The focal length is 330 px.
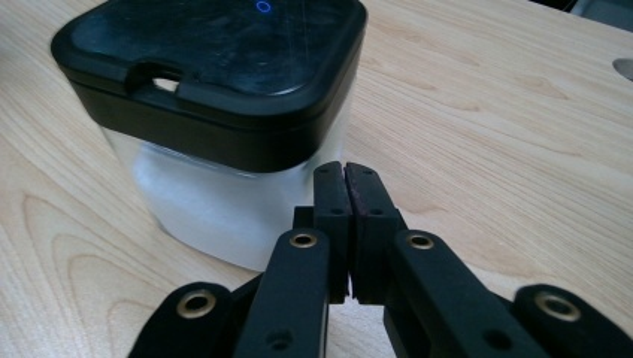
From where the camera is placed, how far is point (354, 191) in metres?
0.090

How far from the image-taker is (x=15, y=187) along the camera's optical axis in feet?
0.504

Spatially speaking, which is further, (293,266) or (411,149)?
(411,149)

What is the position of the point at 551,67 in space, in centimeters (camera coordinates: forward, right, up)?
(26.3, 19.2, 9.1)

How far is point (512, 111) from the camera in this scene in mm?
221

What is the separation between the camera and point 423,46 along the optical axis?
0.269 m

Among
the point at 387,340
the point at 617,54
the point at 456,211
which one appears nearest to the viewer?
the point at 387,340

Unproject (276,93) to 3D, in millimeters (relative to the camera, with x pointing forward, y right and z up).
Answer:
(73, -9, 19)

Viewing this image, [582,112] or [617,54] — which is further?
[617,54]

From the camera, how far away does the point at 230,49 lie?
0.270 feet

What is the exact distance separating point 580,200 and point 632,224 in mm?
24

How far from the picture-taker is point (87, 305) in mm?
122

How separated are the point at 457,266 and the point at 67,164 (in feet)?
0.610

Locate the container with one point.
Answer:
(224, 185)

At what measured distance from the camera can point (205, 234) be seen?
12.4 cm

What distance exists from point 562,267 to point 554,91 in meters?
0.156

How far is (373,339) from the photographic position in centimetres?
12.1

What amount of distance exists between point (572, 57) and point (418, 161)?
210 mm
